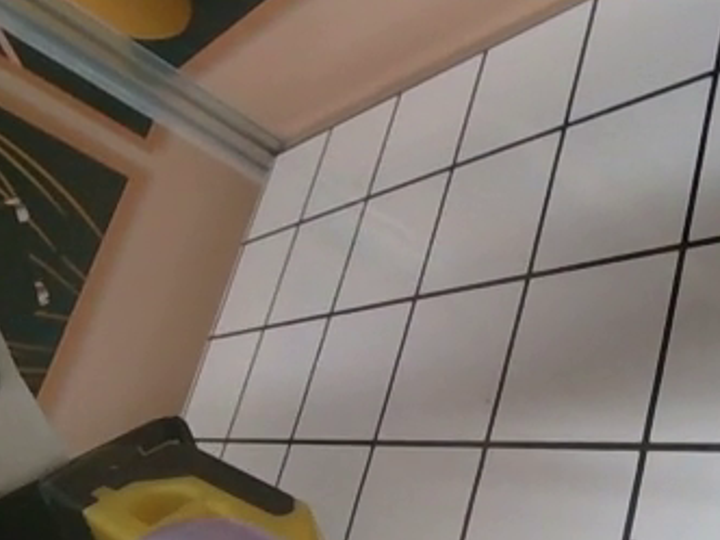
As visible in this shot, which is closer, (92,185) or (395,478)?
(395,478)

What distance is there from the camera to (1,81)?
31.69 inches

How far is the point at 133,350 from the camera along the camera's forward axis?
83.1cm

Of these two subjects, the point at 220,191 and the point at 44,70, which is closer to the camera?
the point at 44,70

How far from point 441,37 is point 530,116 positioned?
0.532 feet

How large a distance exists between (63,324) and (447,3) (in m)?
0.44

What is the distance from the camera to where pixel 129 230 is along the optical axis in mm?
851

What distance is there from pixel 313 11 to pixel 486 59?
0.548ft

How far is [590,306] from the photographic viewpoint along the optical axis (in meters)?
0.43

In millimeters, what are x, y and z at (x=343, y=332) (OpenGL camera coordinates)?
(-11, -46, -616)

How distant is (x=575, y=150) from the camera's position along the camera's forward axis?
502mm

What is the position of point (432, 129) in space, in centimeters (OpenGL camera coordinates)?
(5.4, 10.3, -65.1)

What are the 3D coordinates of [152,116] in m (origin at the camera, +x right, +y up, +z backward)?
(-0.205, 0.150, -0.879)

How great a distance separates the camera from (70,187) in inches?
32.49

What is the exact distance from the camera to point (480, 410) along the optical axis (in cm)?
46.3

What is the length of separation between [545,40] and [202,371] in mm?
414

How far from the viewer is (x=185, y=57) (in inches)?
33.24

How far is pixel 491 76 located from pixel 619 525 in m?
0.36

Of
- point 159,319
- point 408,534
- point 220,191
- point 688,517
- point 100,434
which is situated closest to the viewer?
point 688,517

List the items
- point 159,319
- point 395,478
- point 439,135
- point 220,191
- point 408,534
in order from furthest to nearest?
point 220,191 > point 159,319 > point 439,135 > point 395,478 > point 408,534

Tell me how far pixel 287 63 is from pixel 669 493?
22.32 inches

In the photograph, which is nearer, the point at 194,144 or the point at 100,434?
the point at 100,434

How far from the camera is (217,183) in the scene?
0.92 metres
